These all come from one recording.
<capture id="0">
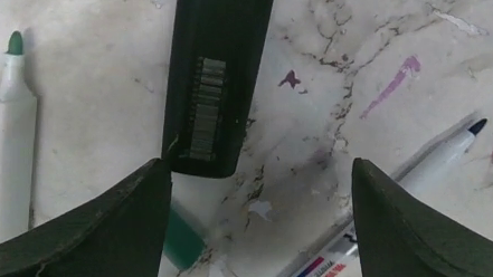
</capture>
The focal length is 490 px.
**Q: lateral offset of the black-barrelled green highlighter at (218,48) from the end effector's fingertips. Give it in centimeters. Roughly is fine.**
Left 1 centimeter

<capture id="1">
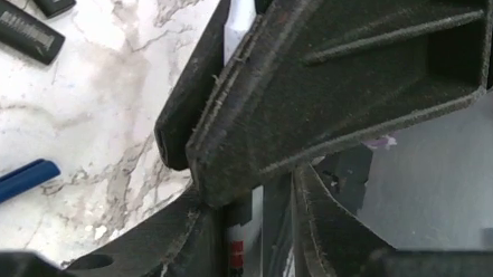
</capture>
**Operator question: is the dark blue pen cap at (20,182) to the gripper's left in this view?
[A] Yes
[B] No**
A

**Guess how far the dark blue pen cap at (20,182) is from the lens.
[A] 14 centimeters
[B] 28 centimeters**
B

